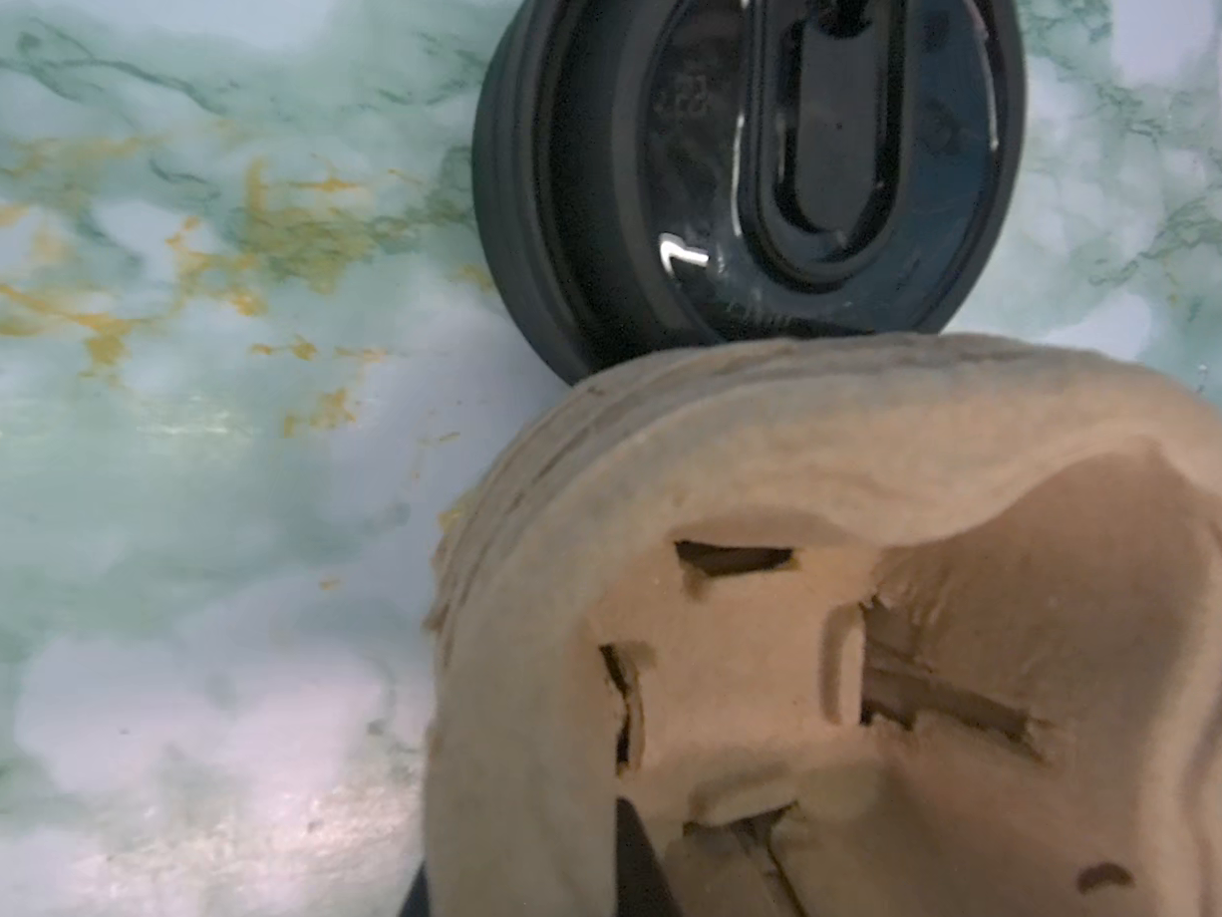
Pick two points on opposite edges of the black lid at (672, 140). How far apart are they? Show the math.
Physical size ≈ 10.0 cm
Opposite edges: (472, 140), (1023, 140)
Size in the image = 1023 − 472 = 551 px
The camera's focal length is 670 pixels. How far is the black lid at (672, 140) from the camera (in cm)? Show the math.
Depth = focal length × physical size / size in the image = 670 × 10.0 / 551 = 12.2 cm
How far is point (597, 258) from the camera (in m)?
0.108
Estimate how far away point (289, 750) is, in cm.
12.2
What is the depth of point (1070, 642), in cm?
9.8
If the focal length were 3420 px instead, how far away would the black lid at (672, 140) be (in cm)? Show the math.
Depth = focal length × physical size / size in the image = 3420 × 10.0 / 551 = 62.1 cm
